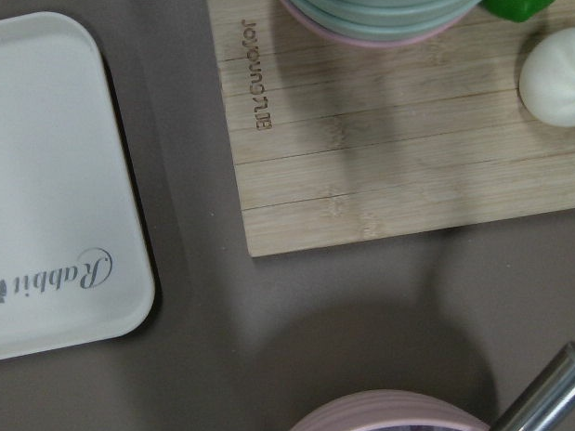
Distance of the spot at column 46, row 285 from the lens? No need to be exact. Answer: Approx. 31 centimeters.
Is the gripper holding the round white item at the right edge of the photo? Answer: No, it is not.
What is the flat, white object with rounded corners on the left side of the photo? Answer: It is a tray.
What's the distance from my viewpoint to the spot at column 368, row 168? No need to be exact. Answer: Approx. 29 centimeters.
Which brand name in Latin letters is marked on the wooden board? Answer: Joyoung
